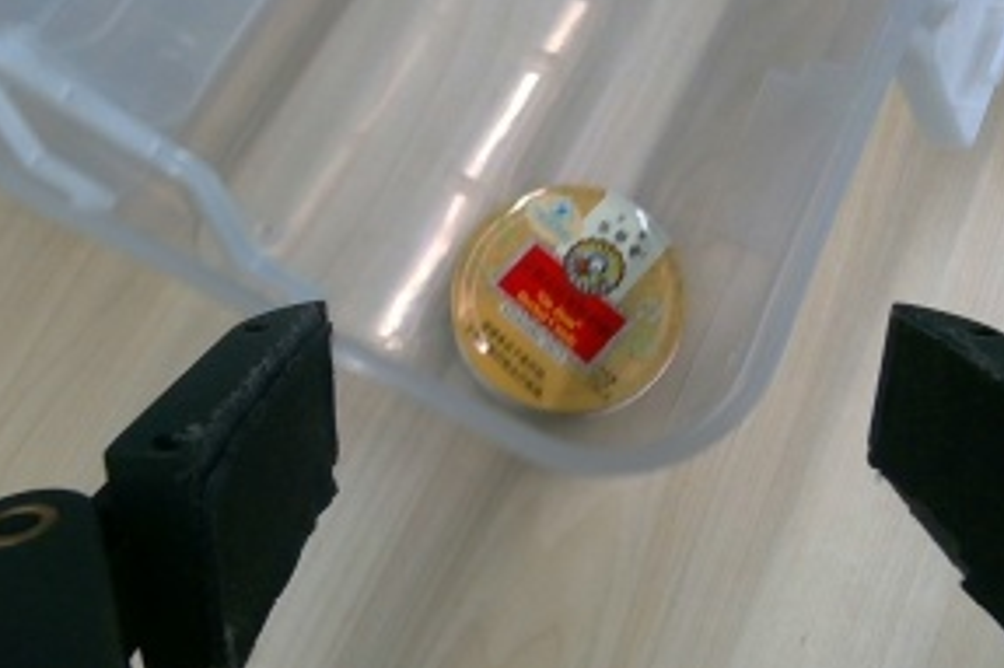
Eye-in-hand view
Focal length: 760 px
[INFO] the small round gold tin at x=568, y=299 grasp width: 6.8 centimeters.
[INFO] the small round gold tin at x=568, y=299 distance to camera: 22.3 centimeters.
